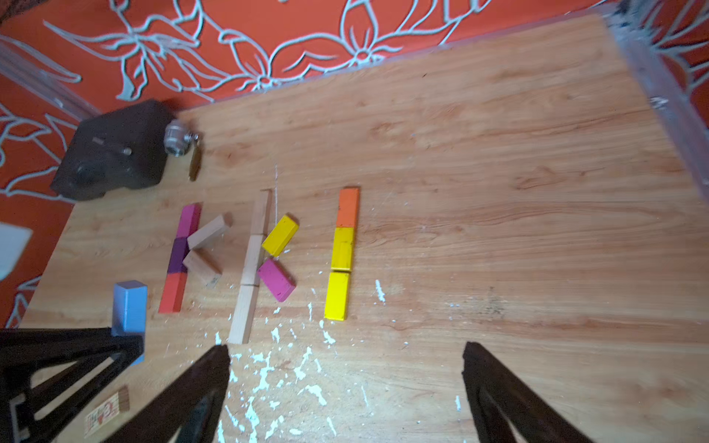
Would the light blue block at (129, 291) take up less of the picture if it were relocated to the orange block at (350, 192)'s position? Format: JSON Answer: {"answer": "yes"}
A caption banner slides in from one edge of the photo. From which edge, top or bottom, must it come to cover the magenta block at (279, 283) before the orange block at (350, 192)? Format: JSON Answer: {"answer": "bottom"}
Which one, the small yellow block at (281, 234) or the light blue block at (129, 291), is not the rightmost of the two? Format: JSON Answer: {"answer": "the light blue block"}
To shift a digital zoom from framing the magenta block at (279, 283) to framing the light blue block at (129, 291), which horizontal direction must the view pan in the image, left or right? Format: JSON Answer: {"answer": "left"}
